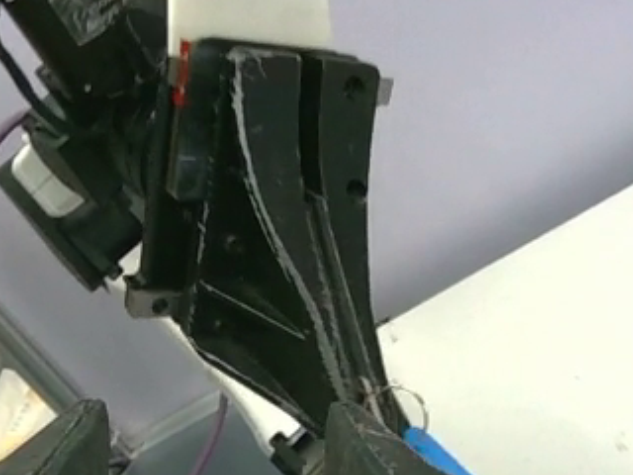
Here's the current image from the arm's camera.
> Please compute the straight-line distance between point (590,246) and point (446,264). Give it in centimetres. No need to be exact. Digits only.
16
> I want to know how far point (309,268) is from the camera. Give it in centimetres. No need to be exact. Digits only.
23
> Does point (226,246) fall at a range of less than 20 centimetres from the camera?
no
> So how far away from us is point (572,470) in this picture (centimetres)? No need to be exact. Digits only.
64
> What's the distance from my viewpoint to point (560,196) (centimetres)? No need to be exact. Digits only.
92
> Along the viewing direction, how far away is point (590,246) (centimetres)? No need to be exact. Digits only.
84
